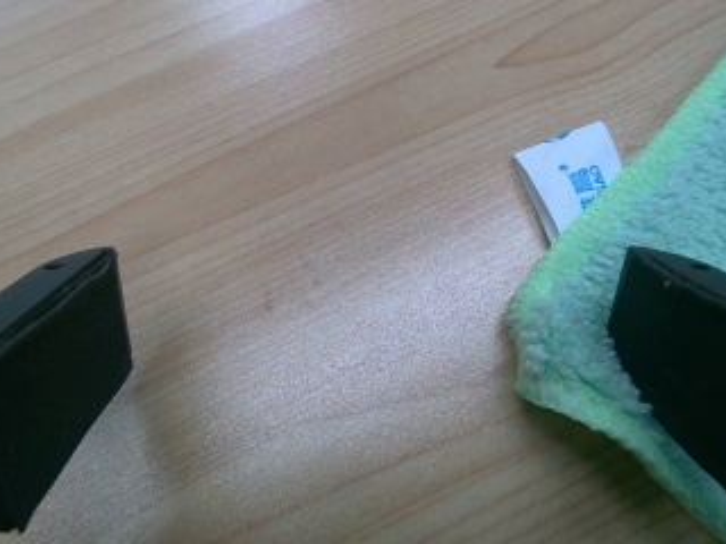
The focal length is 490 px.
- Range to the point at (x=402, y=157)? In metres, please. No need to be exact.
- 0.12m
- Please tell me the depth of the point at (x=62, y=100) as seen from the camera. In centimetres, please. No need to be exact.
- 13cm
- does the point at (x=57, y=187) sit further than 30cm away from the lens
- Nope
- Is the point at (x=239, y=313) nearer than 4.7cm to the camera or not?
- Nope
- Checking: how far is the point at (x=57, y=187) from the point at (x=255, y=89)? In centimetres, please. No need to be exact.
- 6cm
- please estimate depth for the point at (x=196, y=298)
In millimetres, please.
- 105mm
